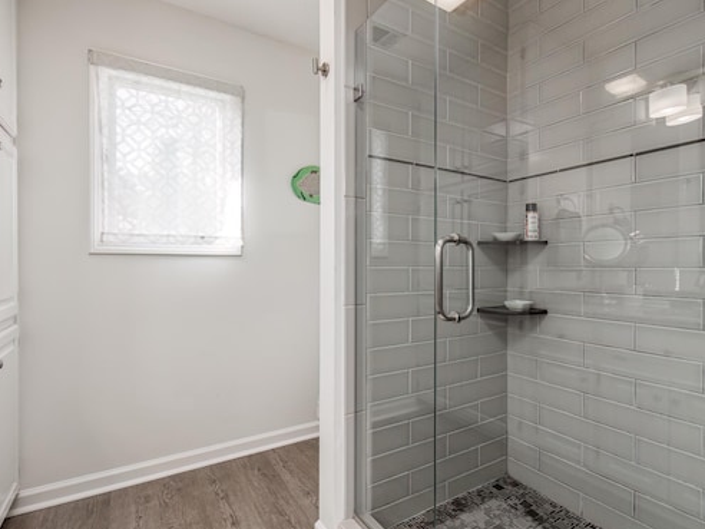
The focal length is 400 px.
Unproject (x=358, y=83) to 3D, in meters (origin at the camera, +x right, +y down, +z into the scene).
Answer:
(0.03, -0.72, 1.59)

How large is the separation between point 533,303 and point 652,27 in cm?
122

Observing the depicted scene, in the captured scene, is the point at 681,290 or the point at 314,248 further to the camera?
the point at 314,248

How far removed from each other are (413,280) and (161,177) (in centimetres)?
160

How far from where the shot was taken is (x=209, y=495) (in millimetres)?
2065

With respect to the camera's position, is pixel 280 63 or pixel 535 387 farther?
pixel 280 63

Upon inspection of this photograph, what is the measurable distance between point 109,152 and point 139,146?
0.14 meters

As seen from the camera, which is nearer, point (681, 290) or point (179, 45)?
point (681, 290)

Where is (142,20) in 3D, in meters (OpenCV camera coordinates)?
(-1.13, -1.33, 2.30)

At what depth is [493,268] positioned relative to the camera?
1808 mm

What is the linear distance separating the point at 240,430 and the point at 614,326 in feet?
7.14

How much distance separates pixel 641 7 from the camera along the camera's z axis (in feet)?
4.93

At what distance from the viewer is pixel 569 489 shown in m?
1.66

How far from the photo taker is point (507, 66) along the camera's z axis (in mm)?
1951

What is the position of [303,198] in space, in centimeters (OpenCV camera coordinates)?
(-32, -44, 272)

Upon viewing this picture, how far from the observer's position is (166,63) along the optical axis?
7.72 ft

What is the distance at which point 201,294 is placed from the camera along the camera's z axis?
8.00 ft

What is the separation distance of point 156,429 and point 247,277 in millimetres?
978

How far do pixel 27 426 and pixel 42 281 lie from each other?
0.70 meters

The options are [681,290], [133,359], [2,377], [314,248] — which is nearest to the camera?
[681,290]

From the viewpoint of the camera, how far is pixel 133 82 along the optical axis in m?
2.27

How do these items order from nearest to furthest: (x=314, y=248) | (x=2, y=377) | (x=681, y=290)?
(x=681, y=290), (x=2, y=377), (x=314, y=248)

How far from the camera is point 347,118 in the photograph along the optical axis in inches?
62.8
